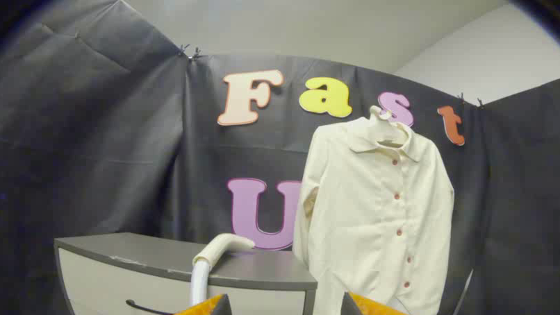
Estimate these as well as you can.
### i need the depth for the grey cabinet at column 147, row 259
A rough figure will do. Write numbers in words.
Twelve inches

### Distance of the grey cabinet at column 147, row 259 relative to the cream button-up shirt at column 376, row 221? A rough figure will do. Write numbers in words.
Nineteen inches

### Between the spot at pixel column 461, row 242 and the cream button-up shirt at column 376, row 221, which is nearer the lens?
The cream button-up shirt at column 376, row 221

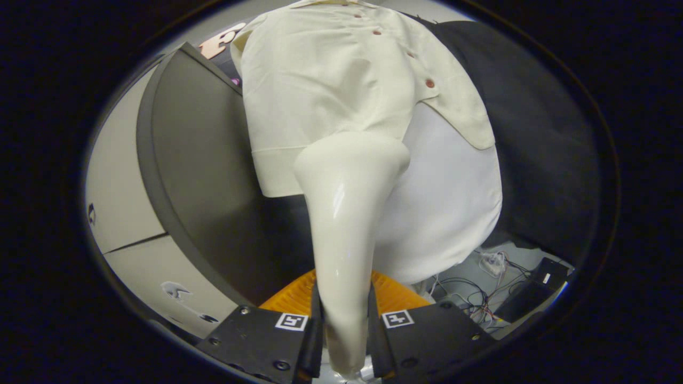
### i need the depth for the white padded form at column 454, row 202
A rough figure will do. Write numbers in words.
Ten inches

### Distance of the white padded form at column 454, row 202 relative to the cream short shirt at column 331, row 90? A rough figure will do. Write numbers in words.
Ten inches

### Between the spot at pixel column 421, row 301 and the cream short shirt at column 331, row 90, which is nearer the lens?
The spot at pixel column 421, row 301

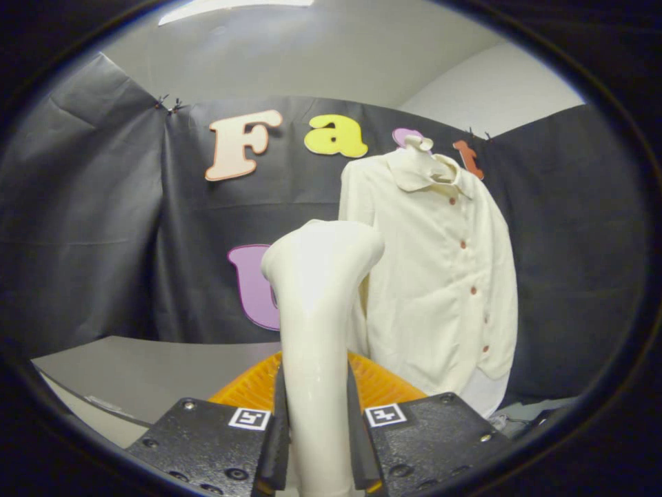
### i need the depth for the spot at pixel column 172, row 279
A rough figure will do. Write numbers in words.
Twenty inches

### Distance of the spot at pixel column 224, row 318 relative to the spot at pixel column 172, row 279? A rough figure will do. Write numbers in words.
Eight inches

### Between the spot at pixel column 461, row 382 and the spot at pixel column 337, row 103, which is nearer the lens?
The spot at pixel column 461, row 382

